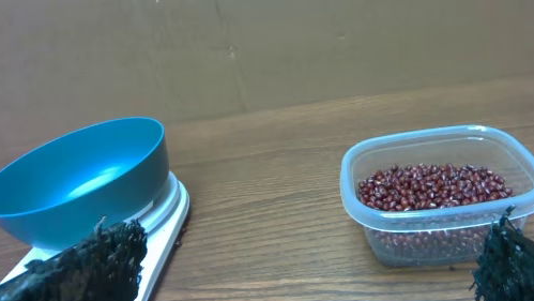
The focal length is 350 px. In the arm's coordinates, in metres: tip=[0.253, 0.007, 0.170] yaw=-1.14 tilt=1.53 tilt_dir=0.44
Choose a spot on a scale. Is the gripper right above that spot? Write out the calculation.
Scale: pixel (161, 217)
Spot straight below the gripper: below the picture
Gap right in the picture: about -0.186 m
Gap up in the picture: about 0.197 m
Picture right, in the arm's axes = (cos(yaw), sin(yaw)) = (cos(-1.14), sin(-1.14)) = (0.418, -0.909)
Picture up, in the arm's axes = (-sin(yaw), cos(yaw)) = (0.909, 0.418)
Move = gap right * picture right + gap up * picture up = -0.186 * (0.418, -0.909) + 0.197 * (0.909, 0.418) = (0.101, 0.251) m
Target = tip + move = (0.253, 0.007) + (0.101, 0.251) = (0.354, 0.258) m
Distance to move = sqrt(0.101^2 + 0.251^2) = 0.271 m
Lined up (within 0.02 m)? 0.271 >= 0.02, so no
